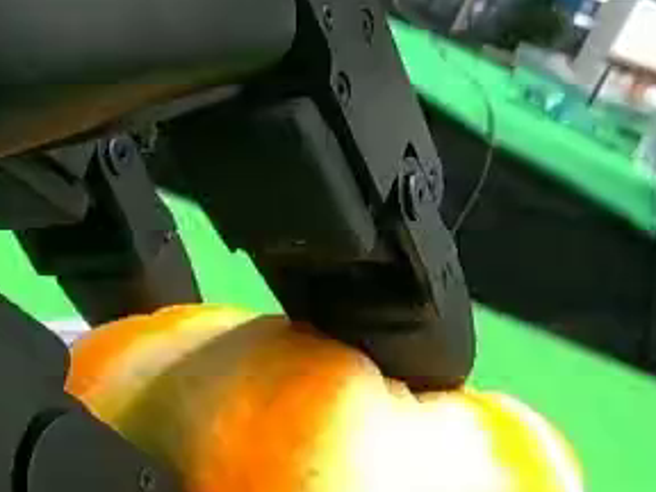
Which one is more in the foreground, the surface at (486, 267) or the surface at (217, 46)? The surface at (217, 46).
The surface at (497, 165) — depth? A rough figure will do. 0.82m.
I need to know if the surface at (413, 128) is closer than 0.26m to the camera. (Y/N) Y.
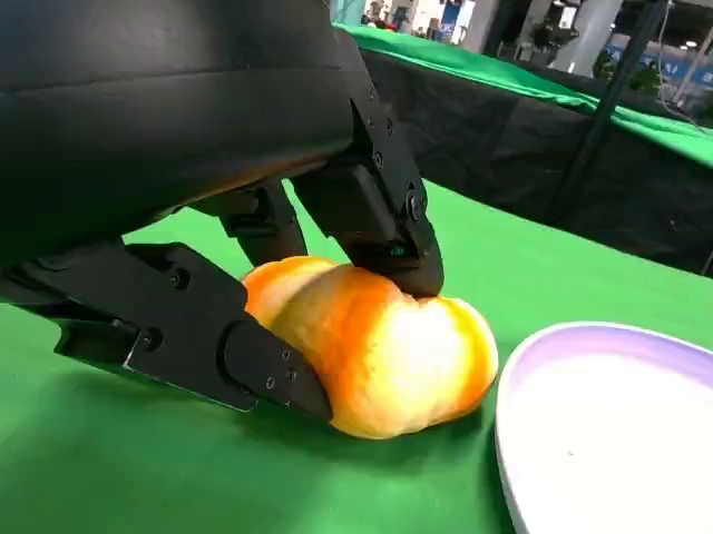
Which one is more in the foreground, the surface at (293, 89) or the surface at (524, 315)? The surface at (293, 89).
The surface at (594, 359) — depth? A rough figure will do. 0.21m.
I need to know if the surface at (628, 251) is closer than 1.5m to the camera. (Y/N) Y.
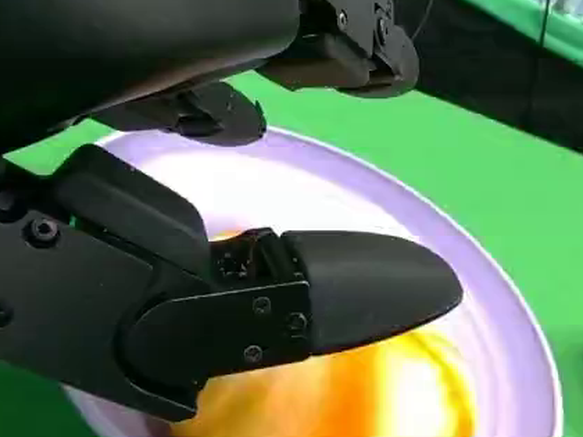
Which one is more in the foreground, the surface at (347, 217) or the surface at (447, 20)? The surface at (347, 217).
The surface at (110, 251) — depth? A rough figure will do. 0.09m.
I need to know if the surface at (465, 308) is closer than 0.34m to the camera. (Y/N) Y.
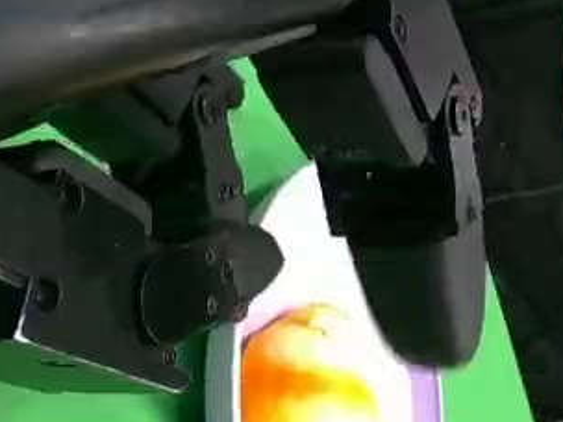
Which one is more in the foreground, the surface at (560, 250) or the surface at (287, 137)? The surface at (287, 137).
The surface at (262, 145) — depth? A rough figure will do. 0.32m.
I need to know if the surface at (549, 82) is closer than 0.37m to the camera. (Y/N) N.
